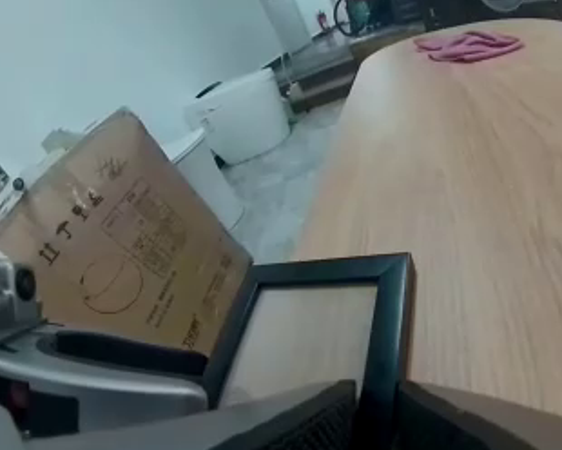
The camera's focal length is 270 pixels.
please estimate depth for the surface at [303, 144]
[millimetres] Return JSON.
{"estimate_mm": 1598}
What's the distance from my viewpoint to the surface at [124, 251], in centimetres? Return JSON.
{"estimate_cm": 63.8}
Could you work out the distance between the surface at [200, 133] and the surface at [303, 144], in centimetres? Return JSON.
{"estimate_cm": 64.4}
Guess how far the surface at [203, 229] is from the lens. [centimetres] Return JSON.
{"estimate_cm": 85.9}
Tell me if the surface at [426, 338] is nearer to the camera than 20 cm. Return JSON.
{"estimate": true}
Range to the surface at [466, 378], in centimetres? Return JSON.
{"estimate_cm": 8.2}
